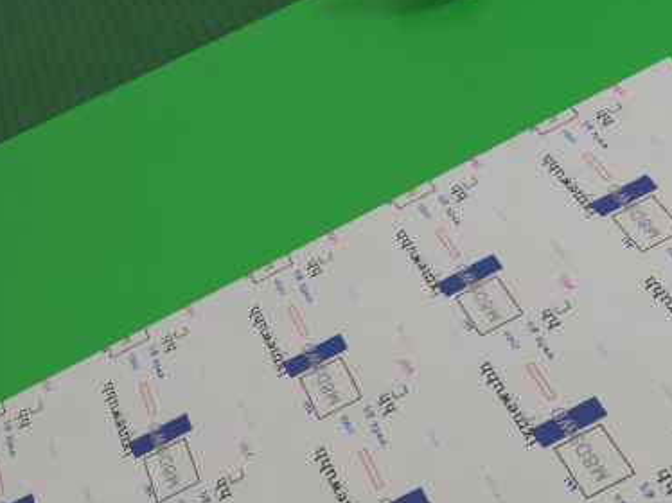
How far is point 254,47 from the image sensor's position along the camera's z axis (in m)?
0.33

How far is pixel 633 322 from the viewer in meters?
0.23

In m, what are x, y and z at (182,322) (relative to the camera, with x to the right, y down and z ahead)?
(-0.052, 0.024, 0.265)

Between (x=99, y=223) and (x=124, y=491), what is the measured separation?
0.11 m

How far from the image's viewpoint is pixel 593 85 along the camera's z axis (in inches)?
11.00

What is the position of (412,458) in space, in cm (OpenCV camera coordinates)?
(2.2, 5.9, 22.4)

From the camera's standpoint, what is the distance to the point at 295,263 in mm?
268

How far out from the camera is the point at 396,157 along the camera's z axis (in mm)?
282

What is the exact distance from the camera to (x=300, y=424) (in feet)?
0.78

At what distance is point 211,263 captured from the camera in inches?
10.85

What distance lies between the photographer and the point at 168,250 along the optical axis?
283 mm

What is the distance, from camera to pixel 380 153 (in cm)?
28.5

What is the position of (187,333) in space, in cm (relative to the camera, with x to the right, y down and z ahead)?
(-5.0, 2.8, 26.2)
